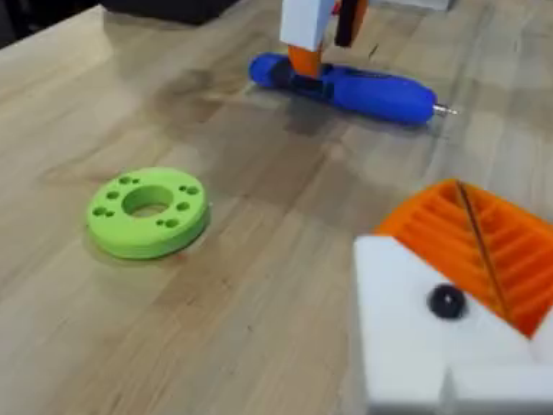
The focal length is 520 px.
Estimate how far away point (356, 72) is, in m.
0.54
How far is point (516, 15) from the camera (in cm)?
81.0
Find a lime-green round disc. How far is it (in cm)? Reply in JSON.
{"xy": [147, 208], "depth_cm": 42.0}
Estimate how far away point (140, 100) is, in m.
0.56
